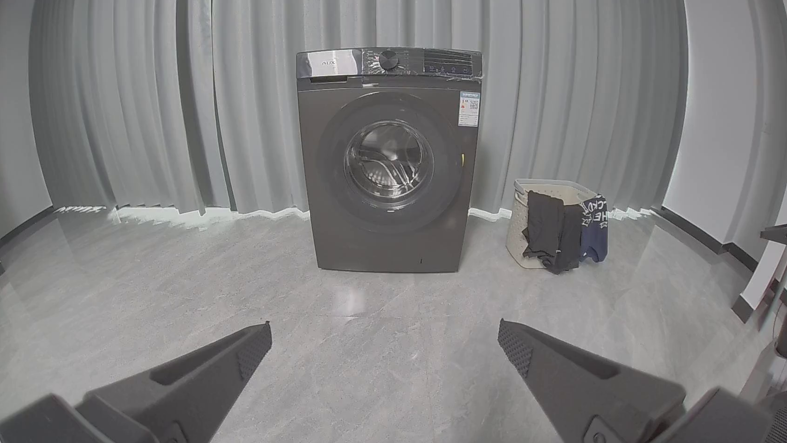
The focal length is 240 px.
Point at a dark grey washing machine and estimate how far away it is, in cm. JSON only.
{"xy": [387, 119], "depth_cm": 72.3}
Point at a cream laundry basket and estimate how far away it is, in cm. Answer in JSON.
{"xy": [568, 191], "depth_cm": 103.9}
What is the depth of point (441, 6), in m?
1.00
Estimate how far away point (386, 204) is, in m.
0.85
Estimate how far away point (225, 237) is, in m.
1.24
